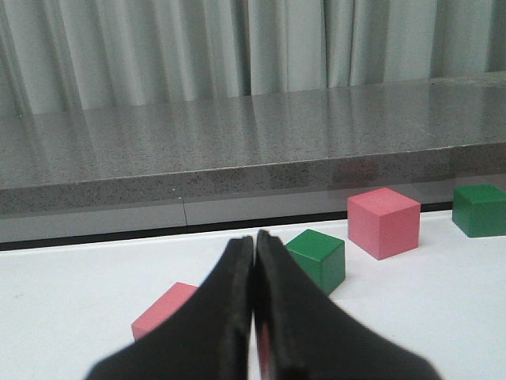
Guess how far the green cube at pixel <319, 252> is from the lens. about 39.8 centimetres
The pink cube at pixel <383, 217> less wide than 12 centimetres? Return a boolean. true
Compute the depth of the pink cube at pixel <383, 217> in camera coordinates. about 44.4 centimetres
